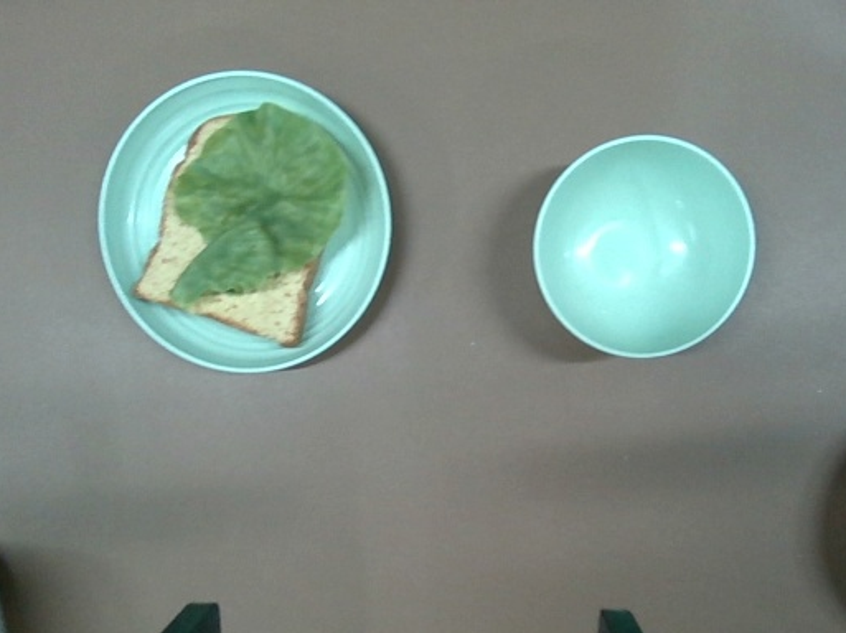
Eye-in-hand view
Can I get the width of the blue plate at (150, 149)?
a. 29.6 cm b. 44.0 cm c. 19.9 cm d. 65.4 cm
c

